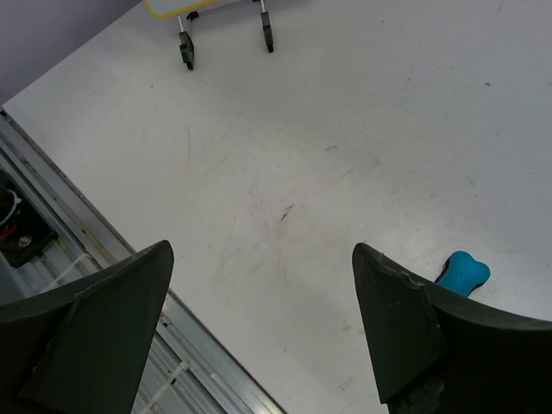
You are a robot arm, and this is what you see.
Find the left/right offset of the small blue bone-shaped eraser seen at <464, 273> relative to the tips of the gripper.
19.2 cm to the right

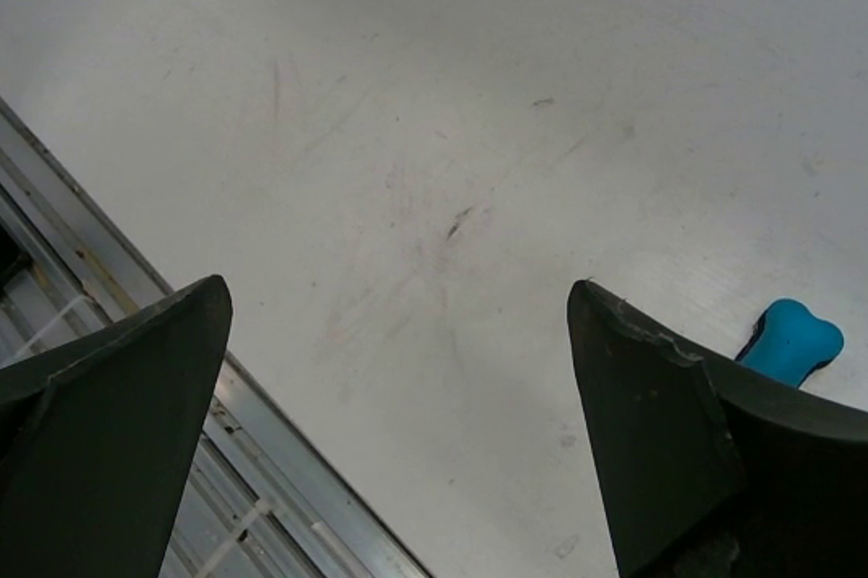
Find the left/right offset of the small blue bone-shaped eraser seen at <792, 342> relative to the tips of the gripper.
19.8 cm to the right

